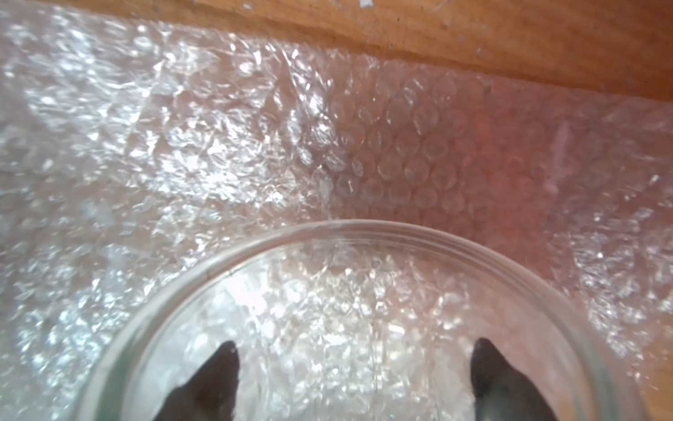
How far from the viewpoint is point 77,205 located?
13.8cm

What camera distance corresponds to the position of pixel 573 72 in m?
0.102

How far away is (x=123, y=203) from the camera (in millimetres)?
135

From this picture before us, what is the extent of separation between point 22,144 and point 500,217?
7.80 inches

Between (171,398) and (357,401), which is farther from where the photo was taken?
(357,401)

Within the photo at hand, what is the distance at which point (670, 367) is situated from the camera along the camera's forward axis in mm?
131

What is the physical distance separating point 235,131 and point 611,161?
147mm

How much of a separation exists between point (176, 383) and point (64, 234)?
7.9 centimetres

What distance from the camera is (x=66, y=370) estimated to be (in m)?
0.165

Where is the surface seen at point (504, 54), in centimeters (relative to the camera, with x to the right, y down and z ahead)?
(6.2, -5.3, 10.2)

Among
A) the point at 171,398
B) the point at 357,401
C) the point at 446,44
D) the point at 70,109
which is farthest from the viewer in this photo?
the point at 357,401

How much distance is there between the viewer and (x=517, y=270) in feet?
0.410

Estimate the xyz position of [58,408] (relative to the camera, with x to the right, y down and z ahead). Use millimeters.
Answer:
(-140, 93, 173)

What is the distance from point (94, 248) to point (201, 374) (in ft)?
0.313

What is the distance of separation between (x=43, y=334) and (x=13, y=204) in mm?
61

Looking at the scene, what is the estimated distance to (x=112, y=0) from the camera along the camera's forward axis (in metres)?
0.112

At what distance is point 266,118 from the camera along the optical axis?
0.389ft

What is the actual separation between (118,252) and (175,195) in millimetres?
38

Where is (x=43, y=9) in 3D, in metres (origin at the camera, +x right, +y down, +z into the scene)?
(-0.109, -0.070, 0.116)

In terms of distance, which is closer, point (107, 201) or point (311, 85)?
point (311, 85)

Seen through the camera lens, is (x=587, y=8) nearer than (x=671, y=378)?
Yes

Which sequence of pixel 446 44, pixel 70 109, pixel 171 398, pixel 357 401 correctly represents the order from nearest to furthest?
pixel 171 398 < pixel 446 44 < pixel 70 109 < pixel 357 401

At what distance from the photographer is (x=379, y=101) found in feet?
0.368
